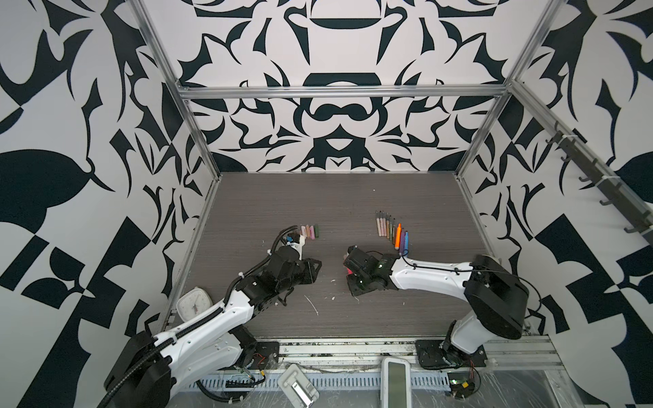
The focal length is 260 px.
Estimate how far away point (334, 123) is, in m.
1.070
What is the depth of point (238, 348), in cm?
62.1
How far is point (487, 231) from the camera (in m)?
1.089
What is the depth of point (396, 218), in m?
1.065
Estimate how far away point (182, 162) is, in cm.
100.7
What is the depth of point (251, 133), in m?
1.116
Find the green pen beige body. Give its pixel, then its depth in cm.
(378, 215), 107.9 cm
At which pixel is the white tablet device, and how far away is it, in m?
(396, 372), 0.688 m
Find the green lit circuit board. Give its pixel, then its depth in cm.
(462, 385), 71.1 cm
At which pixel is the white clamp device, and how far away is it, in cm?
(292, 377), 69.9 cm
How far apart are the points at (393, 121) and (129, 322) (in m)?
1.128
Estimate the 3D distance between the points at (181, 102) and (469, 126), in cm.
115.3
